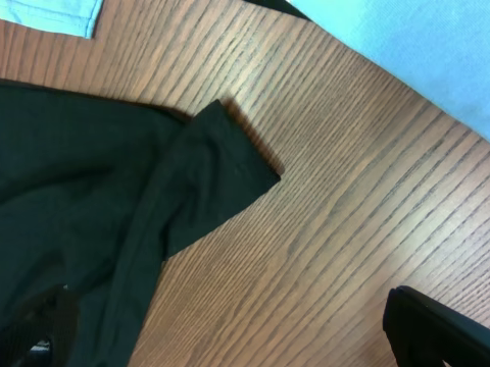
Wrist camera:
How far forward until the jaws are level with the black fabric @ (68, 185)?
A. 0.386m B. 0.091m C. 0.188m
C. 0.188m
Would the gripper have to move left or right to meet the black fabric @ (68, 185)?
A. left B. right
A. left
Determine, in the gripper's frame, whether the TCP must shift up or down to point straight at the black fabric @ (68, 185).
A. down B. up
A. down
